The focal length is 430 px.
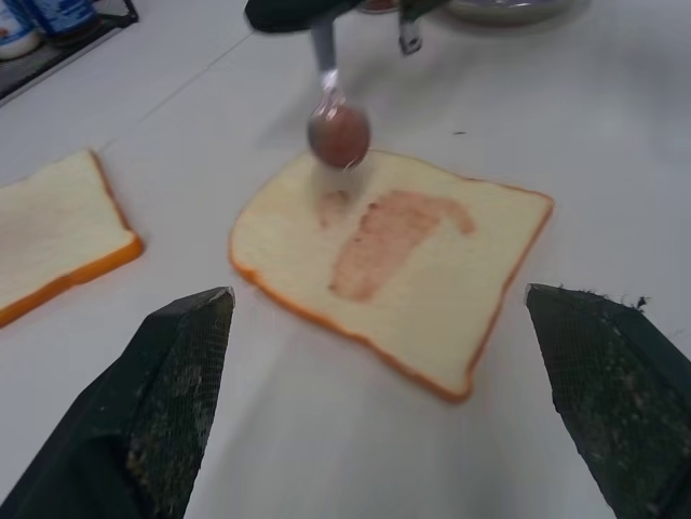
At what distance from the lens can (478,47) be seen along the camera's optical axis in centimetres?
31.4

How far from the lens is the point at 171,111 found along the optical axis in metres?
0.320

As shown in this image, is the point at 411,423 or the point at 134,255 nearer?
the point at 411,423

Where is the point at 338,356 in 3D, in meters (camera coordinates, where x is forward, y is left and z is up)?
(0.178, 0.003, -0.039)

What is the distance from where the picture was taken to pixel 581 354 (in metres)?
0.080

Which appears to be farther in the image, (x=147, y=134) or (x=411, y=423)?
(x=147, y=134)

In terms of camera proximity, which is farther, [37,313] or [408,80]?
[408,80]

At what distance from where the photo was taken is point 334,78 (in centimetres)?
20.1

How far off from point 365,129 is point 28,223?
0.200 metres

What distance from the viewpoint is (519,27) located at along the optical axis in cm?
32.4

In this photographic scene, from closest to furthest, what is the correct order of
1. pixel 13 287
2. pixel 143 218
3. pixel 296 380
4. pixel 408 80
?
pixel 296 380 < pixel 13 287 < pixel 143 218 < pixel 408 80

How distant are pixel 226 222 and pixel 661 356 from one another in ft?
0.690

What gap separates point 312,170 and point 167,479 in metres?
0.191

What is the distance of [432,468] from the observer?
0.145 metres

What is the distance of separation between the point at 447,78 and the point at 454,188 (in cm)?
12.2

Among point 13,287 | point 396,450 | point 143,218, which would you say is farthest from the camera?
point 143,218

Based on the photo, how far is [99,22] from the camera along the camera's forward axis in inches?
16.76

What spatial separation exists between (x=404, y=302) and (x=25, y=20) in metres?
0.462

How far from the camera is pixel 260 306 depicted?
7.85 inches

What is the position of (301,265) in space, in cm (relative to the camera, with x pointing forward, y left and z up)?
(19.8, 2.0, -0.2)

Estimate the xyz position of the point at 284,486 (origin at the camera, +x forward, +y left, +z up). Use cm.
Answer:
(14.9, 2.2, -7.9)

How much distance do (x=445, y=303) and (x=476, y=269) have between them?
0.022 meters

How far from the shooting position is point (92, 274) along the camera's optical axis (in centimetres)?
22.0
